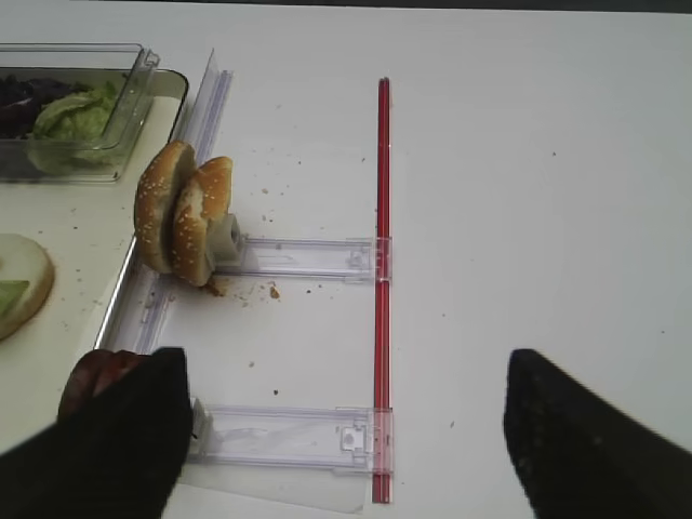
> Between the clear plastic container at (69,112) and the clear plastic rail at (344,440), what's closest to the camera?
The clear plastic rail.
